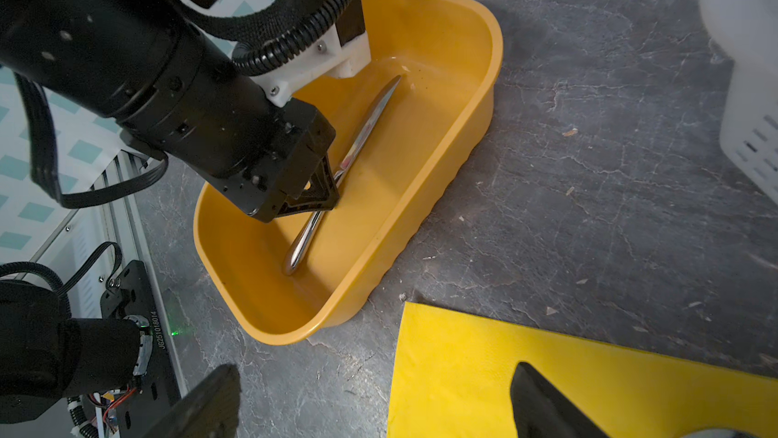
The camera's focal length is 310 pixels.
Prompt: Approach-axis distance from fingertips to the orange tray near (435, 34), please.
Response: About 8.2 in

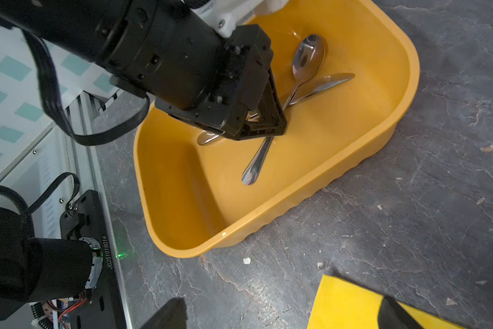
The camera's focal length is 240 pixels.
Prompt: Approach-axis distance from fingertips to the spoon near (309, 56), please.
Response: About 8.6 in

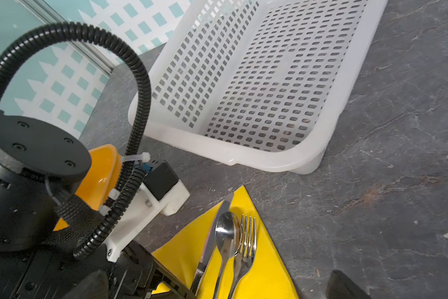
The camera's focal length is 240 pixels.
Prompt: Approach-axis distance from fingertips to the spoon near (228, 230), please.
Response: About 5.5 in

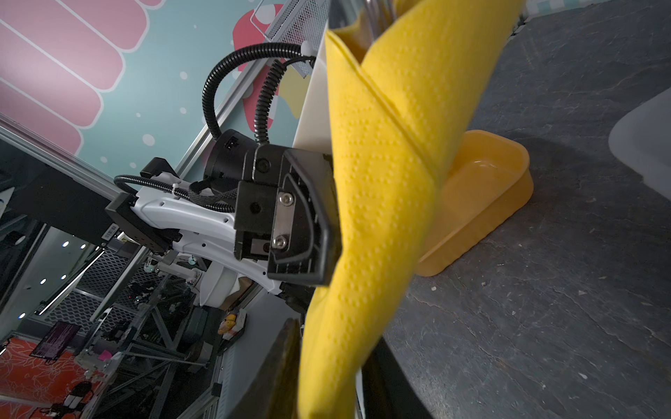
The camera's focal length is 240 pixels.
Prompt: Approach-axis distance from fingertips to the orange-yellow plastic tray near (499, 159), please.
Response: About 12.2 in

